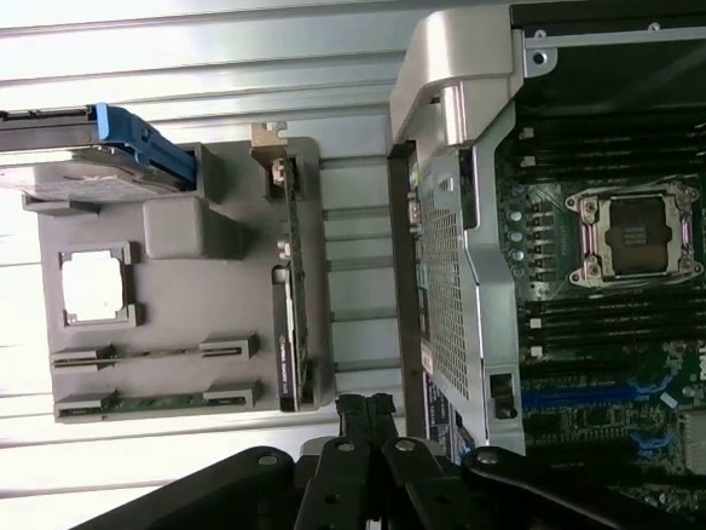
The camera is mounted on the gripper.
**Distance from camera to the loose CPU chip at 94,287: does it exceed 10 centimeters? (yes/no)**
yes

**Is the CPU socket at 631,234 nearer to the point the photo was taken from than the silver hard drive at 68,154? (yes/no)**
no

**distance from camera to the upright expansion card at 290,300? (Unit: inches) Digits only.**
11.4

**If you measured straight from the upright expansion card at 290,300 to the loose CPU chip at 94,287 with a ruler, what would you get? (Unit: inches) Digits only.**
6.4

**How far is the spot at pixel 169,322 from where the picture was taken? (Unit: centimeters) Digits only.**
35.8

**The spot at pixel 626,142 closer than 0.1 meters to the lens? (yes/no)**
no

